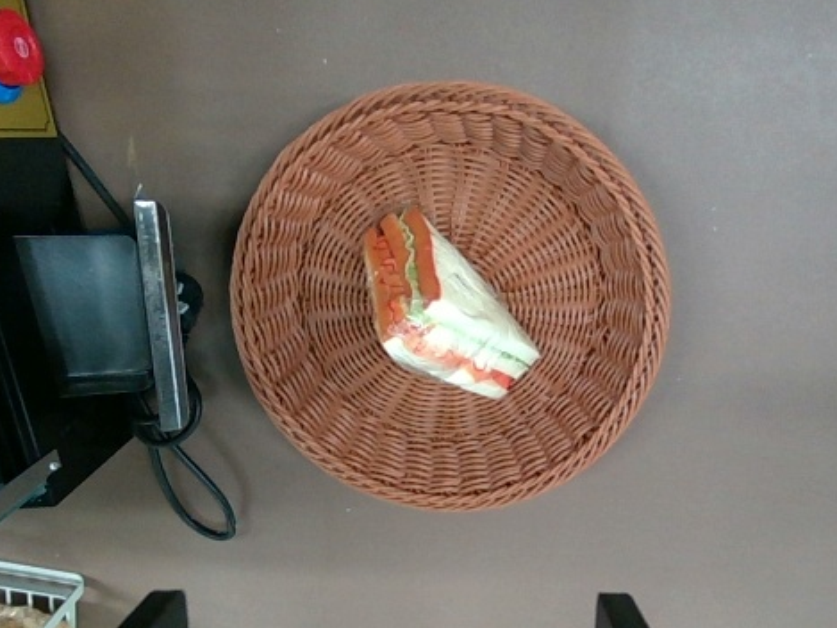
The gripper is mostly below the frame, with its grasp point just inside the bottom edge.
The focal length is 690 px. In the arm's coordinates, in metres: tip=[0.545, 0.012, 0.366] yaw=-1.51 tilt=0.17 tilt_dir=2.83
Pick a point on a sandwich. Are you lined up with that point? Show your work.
Sandwich: at (439, 311)
Where the gripper would land: (451, 336)
Error right in the picture: about -0.006 m
Error up in the picture: about 0.016 m
Picture right, in the arm's axes = (cos(yaw), sin(yaw)) = (cos(-1.51), sin(-1.51)) = (0.061, -0.998)
Picture up, in the arm's axes = (-sin(yaw), cos(yaw)) = (0.998, 0.061)
Move = error right * picture right + error up * picture up = -0.006 * (0.061, -0.998) + 0.016 * (0.998, 0.061) = (0.016, 0.007) m
Target = tip + move = (0.545, 0.012) + (0.016, 0.007) = (0.561, 0.019) m
Length of the move = sqrt(0.016^2 + 0.007^2) = 0.017 m
Lined up (within 0.02 m)? 0.017 < 0.02, so yes
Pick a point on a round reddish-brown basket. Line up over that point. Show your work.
Round reddish-brown basket: at (586, 407)
Where the gripper would land: (451, 336)
Error right in the picture: about 0.093 m
Error up in the picture: about -0.077 m
Picture right, in the arm's axes = (cos(yaw), sin(yaw)) = (cos(-1.51), sin(-1.51)) = (0.061, -0.998)
Picture up, in the arm's axes = (-sin(yaw), cos(yaw)) = (0.998, 0.061)
Move = error right * picture right + error up * picture up = 0.093 * (0.061, -0.998) + (-0.077) * (0.998, 0.061) = (-0.071, -0.098) m
Target = tip + move = (0.545, 0.012) + (-0.071, -0.098) = (0.474, -0.086) m
Length of the move = sqrt((-0.071)^2 + (-0.098)^2) = 0.121 m
Lined up to begin with (within 0.02 m)? 0.121 >= 0.02, so no
